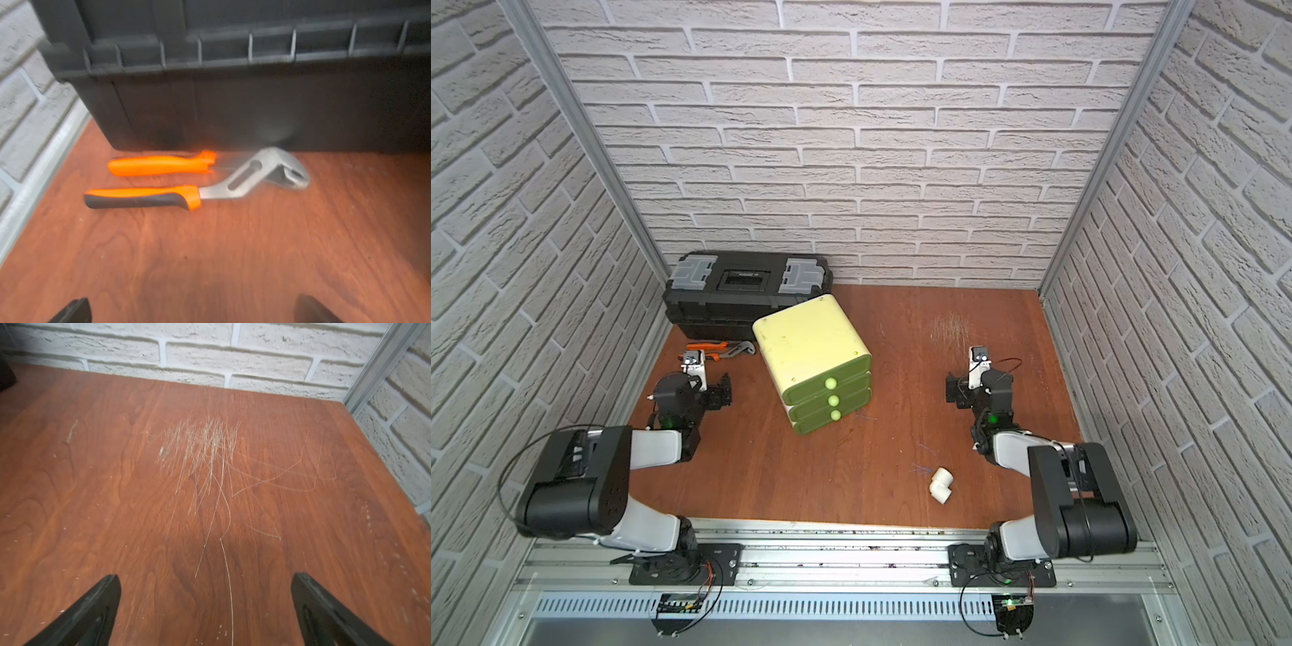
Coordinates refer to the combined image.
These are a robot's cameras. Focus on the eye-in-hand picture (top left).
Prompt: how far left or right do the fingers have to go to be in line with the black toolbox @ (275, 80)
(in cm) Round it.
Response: 6 cm right

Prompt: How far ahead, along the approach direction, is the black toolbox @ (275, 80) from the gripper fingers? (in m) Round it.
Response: 0.11 m

